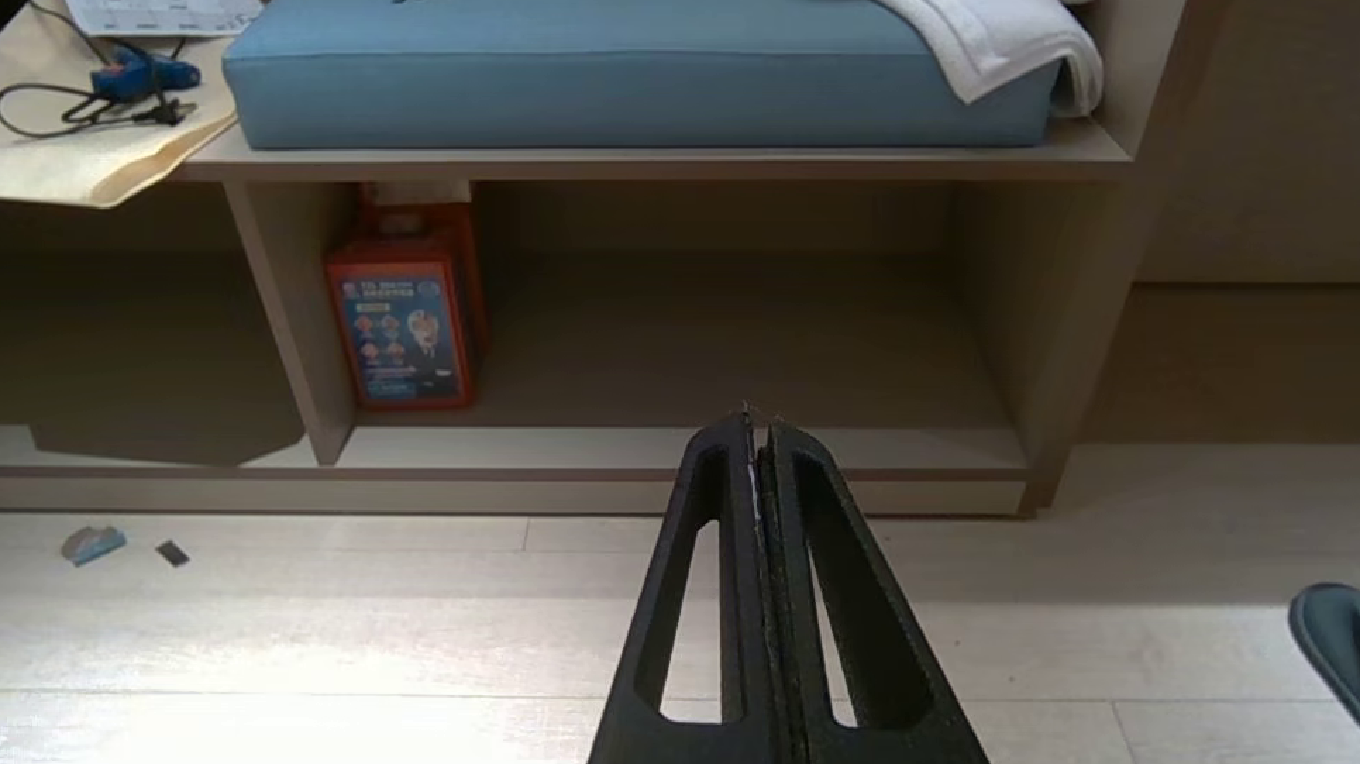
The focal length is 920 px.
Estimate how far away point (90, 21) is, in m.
0.943
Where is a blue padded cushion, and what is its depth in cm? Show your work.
Position in the image: (555, 57)
Endpoints: (227, 59), (933, 59)
Span in the image = 933 − 227 = 706 px
True span ≈ 59.1 cm
Distance from the camera = focal length × true span / span in the image = 920 × 59.1 / 706 = 77.0 cm
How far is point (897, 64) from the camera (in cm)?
76.4
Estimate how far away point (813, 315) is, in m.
1.246
